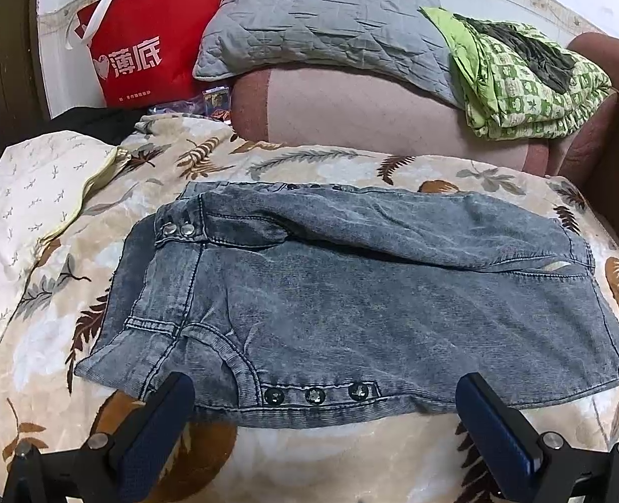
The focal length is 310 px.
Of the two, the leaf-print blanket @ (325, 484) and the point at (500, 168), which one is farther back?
The point at (500, 168) is deeper.
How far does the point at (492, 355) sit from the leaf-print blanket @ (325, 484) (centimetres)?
I'd say 19.4 centimetres.
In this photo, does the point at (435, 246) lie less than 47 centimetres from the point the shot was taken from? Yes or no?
Yes.
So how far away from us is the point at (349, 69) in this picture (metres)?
0.595 metres from the camera.
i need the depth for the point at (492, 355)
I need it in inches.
Its depth is about 9.6 inches.
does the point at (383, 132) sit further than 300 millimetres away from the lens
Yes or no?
Yes.
